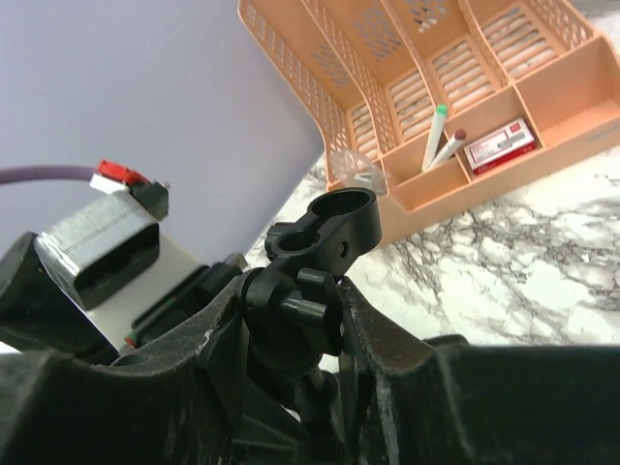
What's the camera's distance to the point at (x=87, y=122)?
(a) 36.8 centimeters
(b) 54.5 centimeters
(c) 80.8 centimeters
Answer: b
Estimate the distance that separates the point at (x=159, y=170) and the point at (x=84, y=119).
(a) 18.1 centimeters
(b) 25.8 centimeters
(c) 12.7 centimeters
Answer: c
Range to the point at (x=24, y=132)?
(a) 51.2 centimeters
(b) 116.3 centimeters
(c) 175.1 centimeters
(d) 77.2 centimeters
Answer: a
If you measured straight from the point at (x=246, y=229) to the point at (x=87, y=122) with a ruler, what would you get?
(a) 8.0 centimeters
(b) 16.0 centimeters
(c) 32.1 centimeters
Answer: c
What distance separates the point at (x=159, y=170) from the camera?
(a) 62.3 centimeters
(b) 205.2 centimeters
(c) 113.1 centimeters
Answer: a
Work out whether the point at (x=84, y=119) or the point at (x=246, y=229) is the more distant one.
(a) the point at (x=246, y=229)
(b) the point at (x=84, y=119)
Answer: a
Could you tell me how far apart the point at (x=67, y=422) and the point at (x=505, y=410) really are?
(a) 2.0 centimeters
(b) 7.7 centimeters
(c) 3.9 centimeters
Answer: c
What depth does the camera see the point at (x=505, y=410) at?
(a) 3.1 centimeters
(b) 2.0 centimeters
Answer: a
